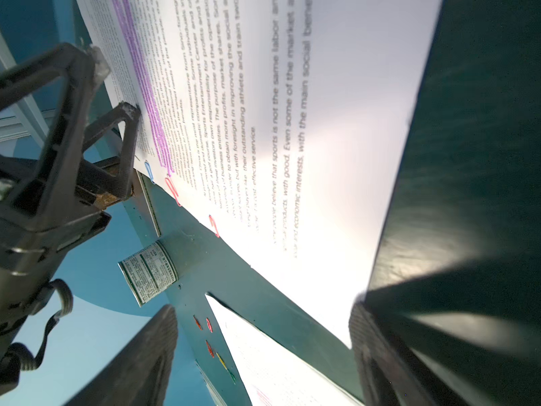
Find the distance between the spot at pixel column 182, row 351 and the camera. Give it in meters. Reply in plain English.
From the lens, the spot at pixel column 182, row 351 is about 0.699 meters away.
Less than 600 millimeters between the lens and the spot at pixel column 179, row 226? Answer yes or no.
Yes
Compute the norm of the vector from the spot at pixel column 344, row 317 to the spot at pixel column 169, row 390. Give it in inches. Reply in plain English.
Measured point to point, the spot at pixel column 344, row 317 and the spot at pixel column 169, row 390 are 32.3 inches apart.
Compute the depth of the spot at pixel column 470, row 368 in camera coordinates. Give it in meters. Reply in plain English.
The range from the camera to the spot at pixel column 470, row 368 is 0.074 meters.
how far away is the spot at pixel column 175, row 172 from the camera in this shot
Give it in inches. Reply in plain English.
The distance from the camera to the spot at pixel column 175, row 172 is 7.2 inches.
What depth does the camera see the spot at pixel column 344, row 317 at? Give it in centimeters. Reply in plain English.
The spot at pixel column 344, row 317 is at a depth of 10.5 centimeters.
